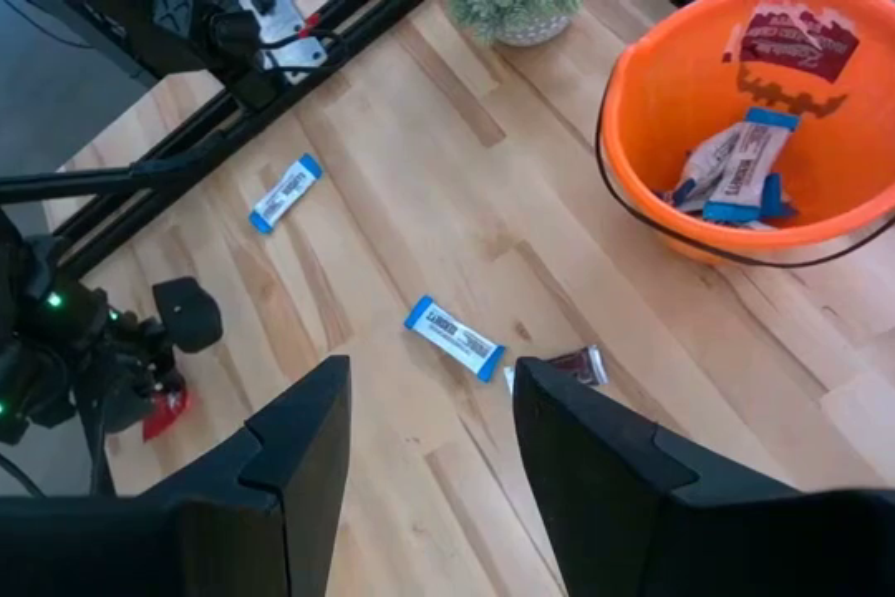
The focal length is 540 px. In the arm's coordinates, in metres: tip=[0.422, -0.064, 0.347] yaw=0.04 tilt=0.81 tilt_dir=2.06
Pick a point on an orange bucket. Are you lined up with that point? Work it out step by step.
Orange bucket: at (812, 58)
Spot straight below the gripper: (602, 463)
Gap right in the image ≈ 0.167 m
Gap up in the image ≈ 0.240 m
Image right, in the arm's axes = (cos(yaw), sin(yaw)) = (cos(0.04), sin(0.04)) = (0.999, 0.040)
Image up, in the arm's axes = (-sin(yaw), cos(yaw)) = (-0.040, 0.999)
Move = gap right × image right + gap up × image up = 0.167 × (0.999, 0.040) + 0.240 × (-0.040, 0.999) = (0.157, 0.246) m
New position = tip + move = (0.422, -0.064) + (0.157, 0.246) = (0.579, 0.182) m
Length of the move = √(0.157² + 0.246²) = 0.292 m
Lined up (within 0.02 m)? 0.292 ≥ 0.02, so no
